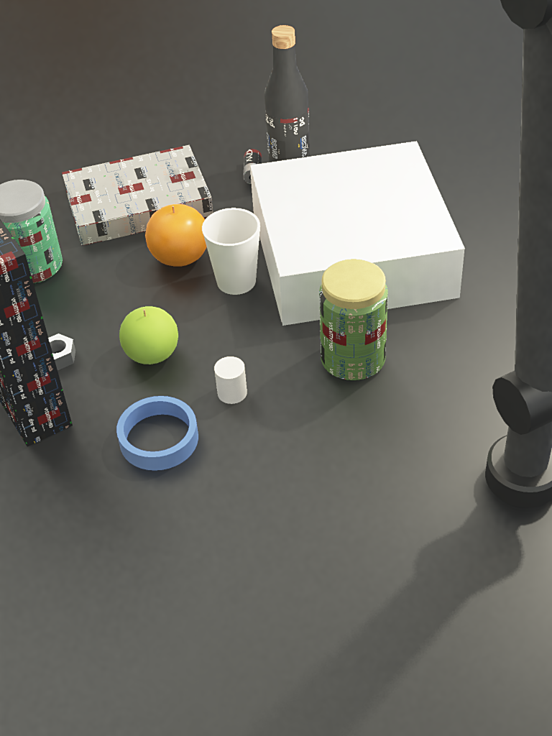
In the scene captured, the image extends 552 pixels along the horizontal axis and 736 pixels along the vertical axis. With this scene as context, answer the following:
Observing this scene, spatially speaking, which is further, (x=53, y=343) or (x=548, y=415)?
(x=53, y=343)

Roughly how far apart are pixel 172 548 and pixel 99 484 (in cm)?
12.4

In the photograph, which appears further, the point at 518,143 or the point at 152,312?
the point at 518,143

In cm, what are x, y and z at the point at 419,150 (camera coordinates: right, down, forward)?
(19.4, -29.5, 152.6)

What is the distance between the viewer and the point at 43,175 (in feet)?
5.476

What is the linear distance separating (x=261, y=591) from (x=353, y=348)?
0.312 m

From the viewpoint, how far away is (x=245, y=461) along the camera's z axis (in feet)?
4.203

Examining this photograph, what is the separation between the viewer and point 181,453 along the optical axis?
1.274m

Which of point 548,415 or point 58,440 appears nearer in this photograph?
point 548,415

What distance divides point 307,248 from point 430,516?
0.381 m

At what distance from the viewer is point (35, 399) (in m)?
1.270

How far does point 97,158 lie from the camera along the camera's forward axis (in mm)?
1691

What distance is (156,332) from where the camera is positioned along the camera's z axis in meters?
1.348

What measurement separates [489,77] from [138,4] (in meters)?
0.647

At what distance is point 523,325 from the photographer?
1069 millimetres

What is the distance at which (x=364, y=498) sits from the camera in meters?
1.238

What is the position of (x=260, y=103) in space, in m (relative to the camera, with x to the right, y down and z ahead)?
(-0.024, -0.417, 1.771)
